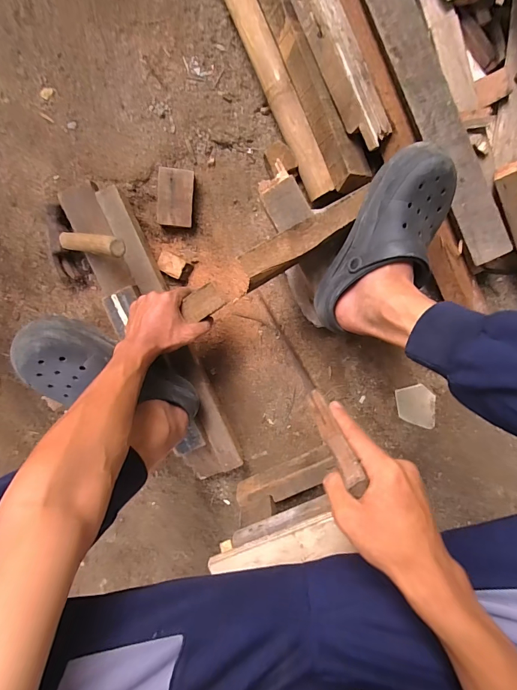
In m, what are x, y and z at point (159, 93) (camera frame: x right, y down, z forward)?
(-0.173, -0.438, 0.641)

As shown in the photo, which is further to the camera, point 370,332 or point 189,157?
point 189,157

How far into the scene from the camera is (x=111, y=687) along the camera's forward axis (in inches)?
10.64

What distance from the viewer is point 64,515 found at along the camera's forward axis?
284 mm

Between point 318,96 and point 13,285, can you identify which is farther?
point 13,285

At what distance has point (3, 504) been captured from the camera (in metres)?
0.287

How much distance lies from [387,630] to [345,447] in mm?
173

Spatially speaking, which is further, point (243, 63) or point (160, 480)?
point (160, 480)

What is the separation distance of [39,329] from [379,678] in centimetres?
50.5

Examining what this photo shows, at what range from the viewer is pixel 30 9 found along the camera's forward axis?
614mm

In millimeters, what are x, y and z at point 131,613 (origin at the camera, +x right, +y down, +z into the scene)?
(-111, 234, 322)

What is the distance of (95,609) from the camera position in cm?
32.0

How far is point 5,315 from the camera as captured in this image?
2.275ft

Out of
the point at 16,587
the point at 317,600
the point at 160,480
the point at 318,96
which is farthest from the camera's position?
the point at 160,480

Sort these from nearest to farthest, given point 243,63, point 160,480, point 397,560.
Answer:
point 397,560, point 243,63, point 160,480

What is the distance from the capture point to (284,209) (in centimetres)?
57.2

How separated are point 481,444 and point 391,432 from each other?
0.187m

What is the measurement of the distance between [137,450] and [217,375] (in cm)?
27.4

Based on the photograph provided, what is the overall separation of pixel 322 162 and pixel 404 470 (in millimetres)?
517

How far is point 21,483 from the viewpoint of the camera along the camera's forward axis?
30.0 centimetres

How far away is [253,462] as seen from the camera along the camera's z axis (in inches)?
29.45

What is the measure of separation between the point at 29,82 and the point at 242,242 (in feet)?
1.472

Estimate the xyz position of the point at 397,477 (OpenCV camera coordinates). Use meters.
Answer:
(0.113, 0.107, 0.299)
